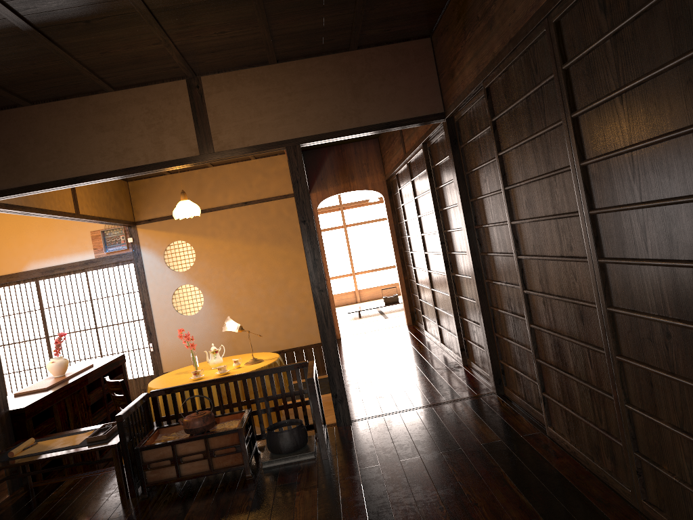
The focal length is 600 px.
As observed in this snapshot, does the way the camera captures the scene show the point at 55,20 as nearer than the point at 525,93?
No

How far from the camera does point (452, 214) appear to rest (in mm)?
4935

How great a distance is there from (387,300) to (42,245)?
532cm

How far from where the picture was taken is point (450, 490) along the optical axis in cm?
288

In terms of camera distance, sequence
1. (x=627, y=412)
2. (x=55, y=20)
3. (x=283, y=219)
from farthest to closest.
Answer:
1. (x=283, y=219)
2. (x=55, y=20)
3. (x=627, y=412)

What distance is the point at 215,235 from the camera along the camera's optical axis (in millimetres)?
8052

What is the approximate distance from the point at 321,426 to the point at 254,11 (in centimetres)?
243

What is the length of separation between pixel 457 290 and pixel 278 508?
2749 millimetres

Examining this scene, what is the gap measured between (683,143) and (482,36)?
1.70 meters

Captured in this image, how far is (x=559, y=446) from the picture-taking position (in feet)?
10.4

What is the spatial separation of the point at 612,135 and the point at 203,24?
2.30 m

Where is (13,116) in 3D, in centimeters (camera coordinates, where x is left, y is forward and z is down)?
(230, 415, -87)

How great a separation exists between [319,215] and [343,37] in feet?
41.4

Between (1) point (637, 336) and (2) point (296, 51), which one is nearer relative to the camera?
(1) point (637, 336)

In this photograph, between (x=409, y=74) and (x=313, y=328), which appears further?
(x=313, y=328)

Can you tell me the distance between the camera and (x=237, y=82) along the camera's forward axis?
422cm

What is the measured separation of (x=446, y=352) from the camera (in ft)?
19.7

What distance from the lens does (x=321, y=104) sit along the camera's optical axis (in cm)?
424

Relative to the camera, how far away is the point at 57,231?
7961mm

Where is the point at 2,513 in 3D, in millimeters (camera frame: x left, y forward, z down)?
(2129, 3711, 1675)

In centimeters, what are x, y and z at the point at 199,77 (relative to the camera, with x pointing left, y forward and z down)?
(103, 420, -116)

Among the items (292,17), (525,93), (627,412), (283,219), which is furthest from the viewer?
(283,219)

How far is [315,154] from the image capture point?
813 centimetres
